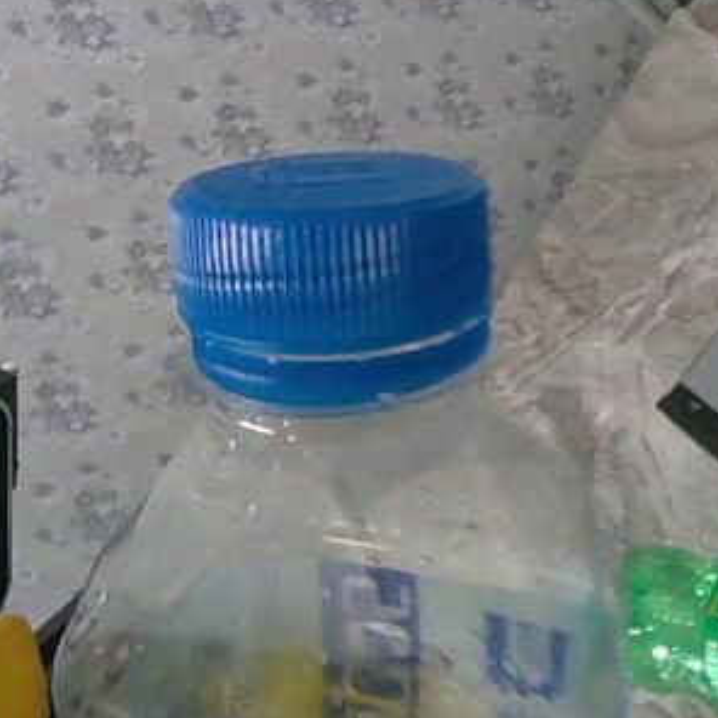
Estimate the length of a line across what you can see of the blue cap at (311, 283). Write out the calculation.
Physical span ≈ 3.2 cm
Edges: (178, 293), (490, 271)
Span in the image = √((490 - 178)² + (293 - 271)²) = 313 px
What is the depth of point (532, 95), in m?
0.774
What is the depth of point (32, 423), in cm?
64.8
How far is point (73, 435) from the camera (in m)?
0.661
